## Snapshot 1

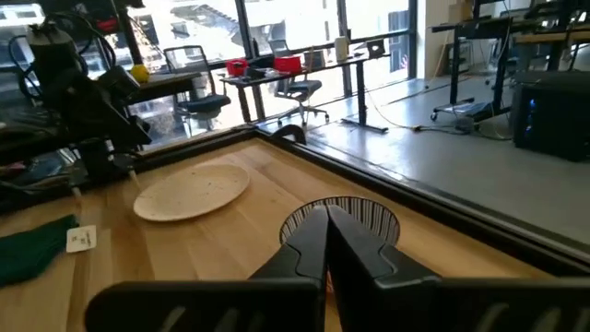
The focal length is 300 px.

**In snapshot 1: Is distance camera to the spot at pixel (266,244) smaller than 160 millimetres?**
No.

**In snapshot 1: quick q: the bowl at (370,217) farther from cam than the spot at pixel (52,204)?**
No.

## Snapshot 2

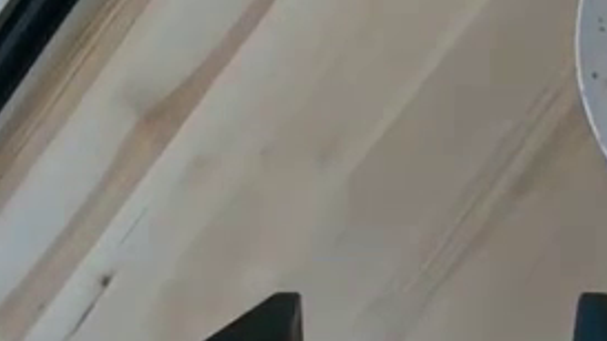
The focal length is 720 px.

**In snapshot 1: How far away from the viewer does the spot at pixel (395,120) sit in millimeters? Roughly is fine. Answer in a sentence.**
The camera is 3565 millimetres from the spot at pixel (395,120).

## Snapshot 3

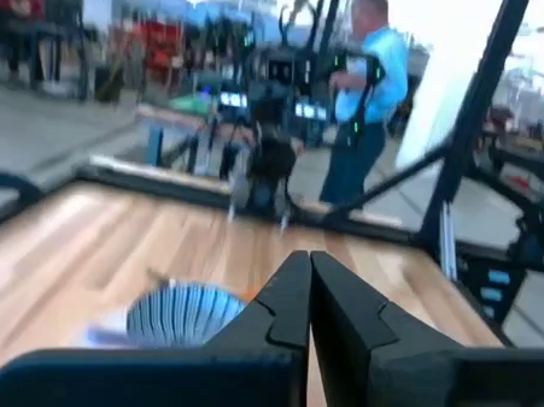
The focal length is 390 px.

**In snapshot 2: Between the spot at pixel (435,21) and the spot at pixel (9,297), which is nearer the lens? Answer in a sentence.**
The spot at pixel (435,21) is closest.

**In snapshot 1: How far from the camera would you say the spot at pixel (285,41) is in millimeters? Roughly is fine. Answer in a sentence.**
The depth is 4011 millimetres.

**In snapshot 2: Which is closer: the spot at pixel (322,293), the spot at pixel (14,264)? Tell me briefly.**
The spot at pixel (322,293), it seems.

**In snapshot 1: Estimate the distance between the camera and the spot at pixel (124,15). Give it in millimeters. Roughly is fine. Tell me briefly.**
About 1215 millimetres from the camera.

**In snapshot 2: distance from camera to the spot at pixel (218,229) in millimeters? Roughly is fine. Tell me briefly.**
371 millimetres.

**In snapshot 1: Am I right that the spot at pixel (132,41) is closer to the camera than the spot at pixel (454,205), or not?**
No.

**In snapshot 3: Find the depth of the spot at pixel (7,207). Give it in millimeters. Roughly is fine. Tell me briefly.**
Roughly 575 millimetres from the viewpoint.

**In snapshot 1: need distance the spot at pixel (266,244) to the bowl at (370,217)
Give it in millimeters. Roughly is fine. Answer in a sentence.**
It comes to 138 millimetres.

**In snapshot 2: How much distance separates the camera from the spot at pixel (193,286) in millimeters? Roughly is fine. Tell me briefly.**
Depth: 373 millimetres.

